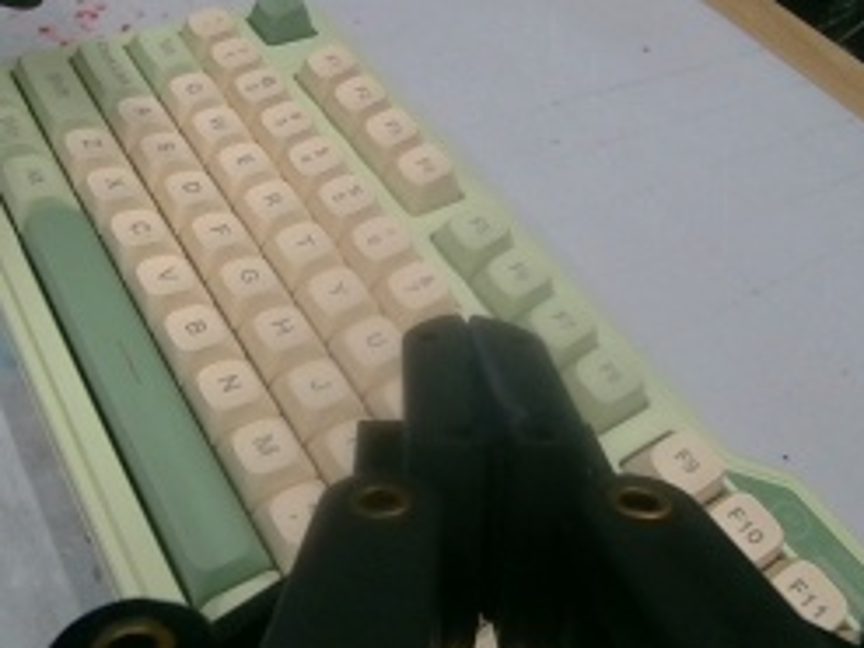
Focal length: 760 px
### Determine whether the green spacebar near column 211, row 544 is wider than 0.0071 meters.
yes

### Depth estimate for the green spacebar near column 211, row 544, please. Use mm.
approximately 157 millimeters

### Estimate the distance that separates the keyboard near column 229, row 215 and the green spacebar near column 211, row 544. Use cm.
approximately 9.7 centimeters

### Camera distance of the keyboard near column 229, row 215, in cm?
approximately 21.3 centimeters

